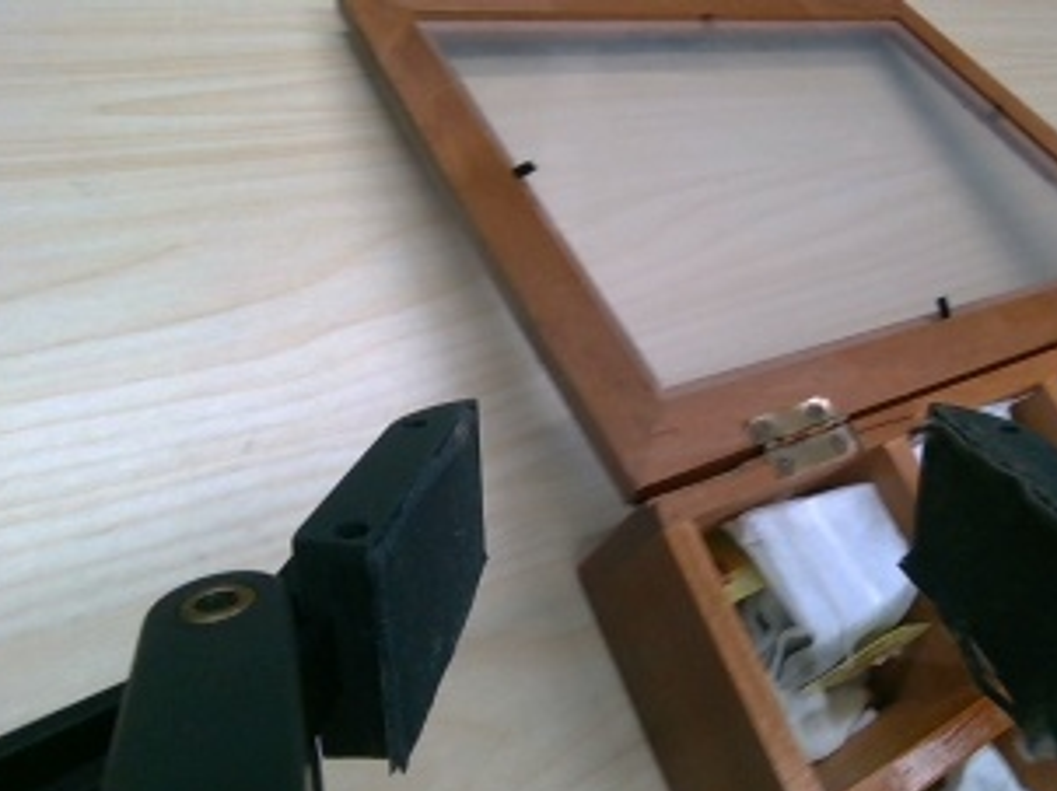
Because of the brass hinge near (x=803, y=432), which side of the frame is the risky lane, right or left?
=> right
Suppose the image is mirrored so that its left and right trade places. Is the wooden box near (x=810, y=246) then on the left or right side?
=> left
